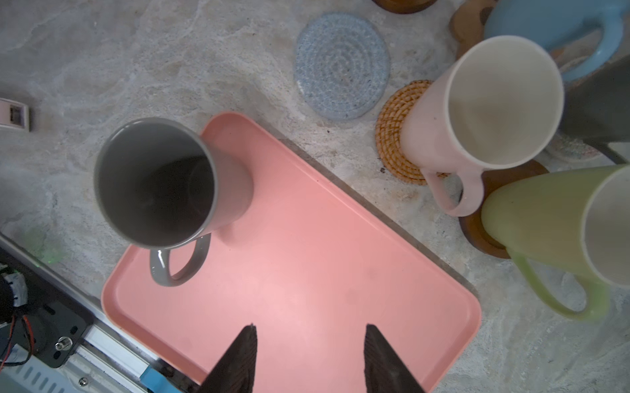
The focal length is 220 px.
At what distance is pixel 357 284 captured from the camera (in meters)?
0.267

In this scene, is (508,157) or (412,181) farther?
(412,181)

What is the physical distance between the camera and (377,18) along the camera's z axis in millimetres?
266

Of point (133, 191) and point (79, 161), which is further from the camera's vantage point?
point (79, 161)

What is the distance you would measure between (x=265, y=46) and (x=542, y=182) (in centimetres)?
30.0

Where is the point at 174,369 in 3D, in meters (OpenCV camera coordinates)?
(-0.174, 0.200, 0.257)

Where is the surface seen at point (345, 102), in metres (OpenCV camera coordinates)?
(0.033, -0.097, 0.259)

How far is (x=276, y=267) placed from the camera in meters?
0.261

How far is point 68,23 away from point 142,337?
0.340 metres

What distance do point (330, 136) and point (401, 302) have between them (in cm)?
20.3

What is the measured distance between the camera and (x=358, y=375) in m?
0.269

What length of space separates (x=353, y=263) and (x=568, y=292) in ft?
0.882

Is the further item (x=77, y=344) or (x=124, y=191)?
(x=77, y=344)

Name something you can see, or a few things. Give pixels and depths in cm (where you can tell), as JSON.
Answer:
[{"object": "rattan coaster", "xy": [391, 141], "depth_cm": 26.3}, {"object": "table", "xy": [170, 48], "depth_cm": 25.3}, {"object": "pink mug", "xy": [482, 110]}, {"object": "brown disc", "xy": [476, 232], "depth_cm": 26.4}, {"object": "green mug", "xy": [547, 217], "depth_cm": 18.7}]

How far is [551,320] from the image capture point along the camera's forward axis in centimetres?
28.3

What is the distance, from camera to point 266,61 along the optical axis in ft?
0.851

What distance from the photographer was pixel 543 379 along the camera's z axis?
28.4cm

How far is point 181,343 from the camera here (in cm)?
25.6
